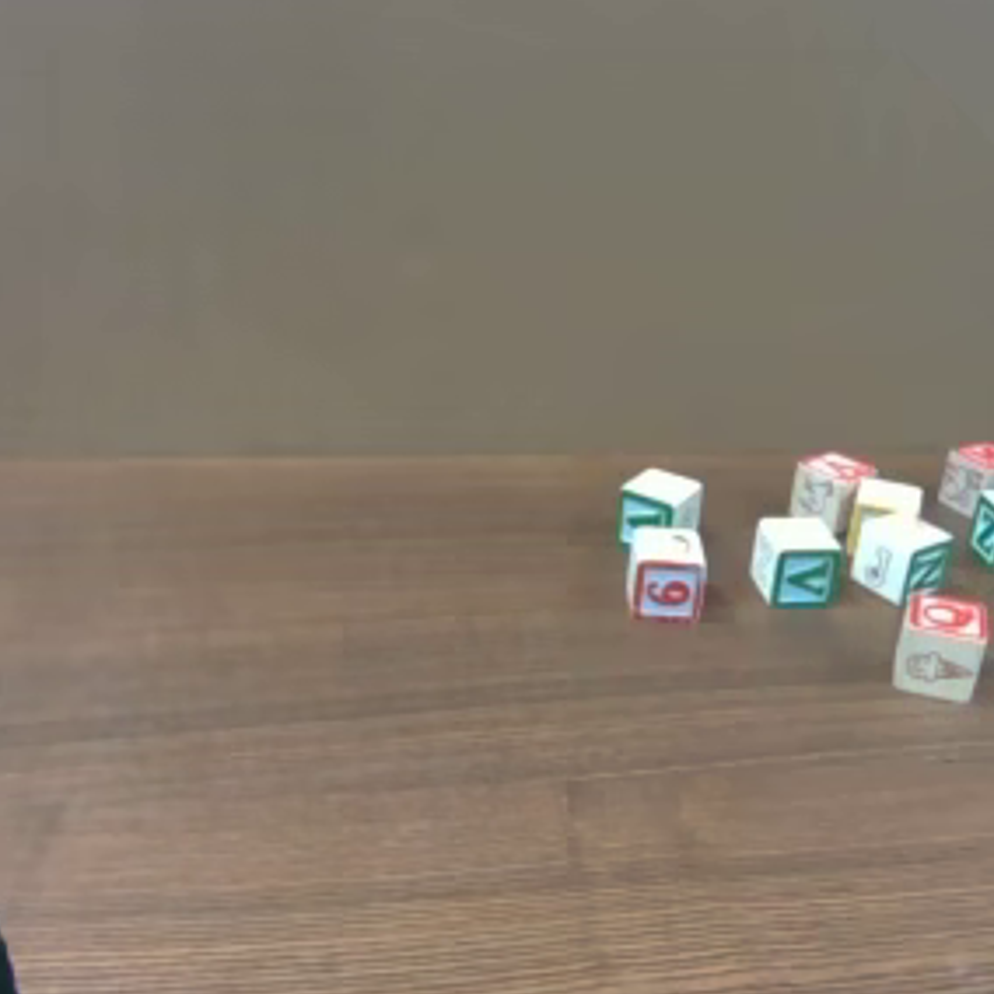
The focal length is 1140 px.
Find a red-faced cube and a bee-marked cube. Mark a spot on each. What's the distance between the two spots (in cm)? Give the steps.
Red-faced cube: pixel (663, 547), depth ≈ 48.6 cm
Bee-marked cube: pixel (943, 621), depth ≈ 44.4 cm
Difference in the image plane ≈ 11.0 cm
Depth difference = 48.6 − 44.4 = 4.2 cm
Distance = √(difference in the image plane² + depth difference²) = √(11.0² + 4.2²) = 11.8 cm
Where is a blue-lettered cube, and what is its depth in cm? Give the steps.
Position in the image: (904, 547)
Edges: (857, 544), (944, 573)
Span in the image = √((944 − 857)² + (573 − 544)²) = 92 px
Real span ≈ 4.1 cm
Depth = focal length × real span / span in the image = 1140 × 4.1 / 92 = 50.8 cm
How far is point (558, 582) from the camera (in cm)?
51.0
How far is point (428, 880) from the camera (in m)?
0.35
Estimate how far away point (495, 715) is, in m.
0.42
